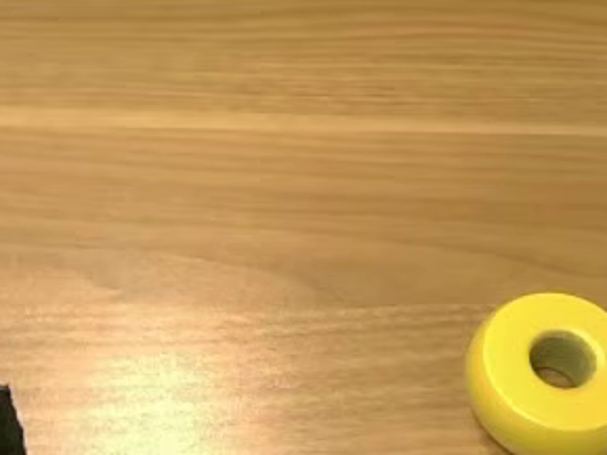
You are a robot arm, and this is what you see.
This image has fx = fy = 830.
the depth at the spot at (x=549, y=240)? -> 26.8 centimetres.
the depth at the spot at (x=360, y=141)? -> 30.3 centimetres.
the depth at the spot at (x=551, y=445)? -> 20.6 centimetres.
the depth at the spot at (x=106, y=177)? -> 29.5 centimetres.
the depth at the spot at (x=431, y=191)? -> 28.5 centimetres.
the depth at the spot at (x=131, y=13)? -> 36.0 centimetres.
